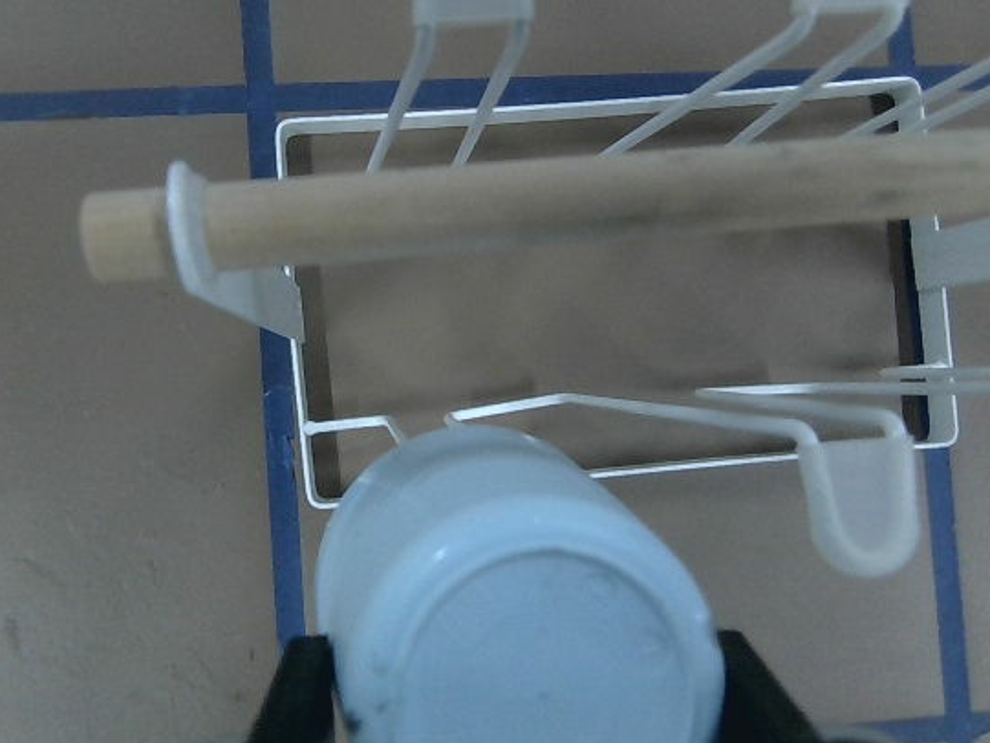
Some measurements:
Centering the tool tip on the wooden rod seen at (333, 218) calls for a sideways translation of 0.03 m to the left.
